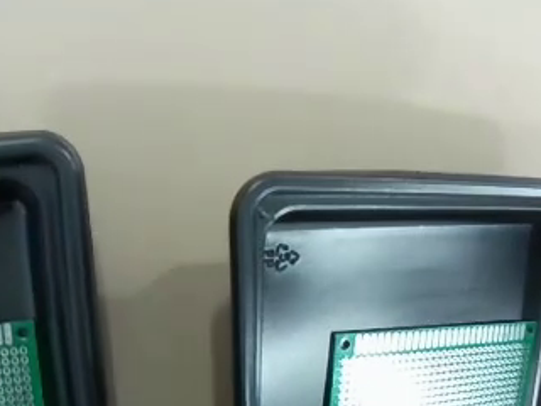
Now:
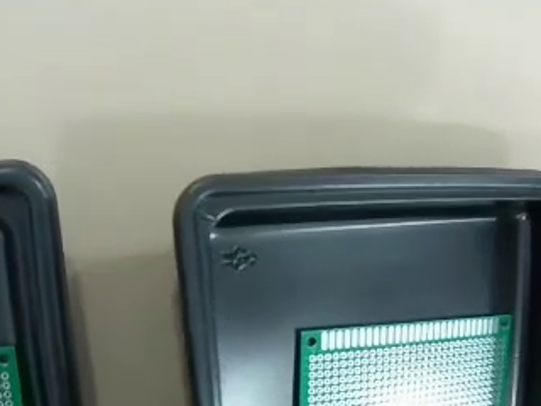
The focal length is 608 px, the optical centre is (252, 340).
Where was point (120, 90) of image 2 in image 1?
[145, 68]
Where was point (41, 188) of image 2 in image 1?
[70, 159]
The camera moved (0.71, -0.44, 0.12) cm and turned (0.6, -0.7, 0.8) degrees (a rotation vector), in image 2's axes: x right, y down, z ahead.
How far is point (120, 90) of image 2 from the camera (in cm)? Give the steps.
Same point in image 1: (145, 68)
Lens distortion: too large to triangulate
Estimated depth ≈ 14.6 cm
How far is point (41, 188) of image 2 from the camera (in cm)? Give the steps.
Same point in image 1: (70, 159)
Lens distortion: too large to triangulate
Estimated depth ≈ 12.0 cm
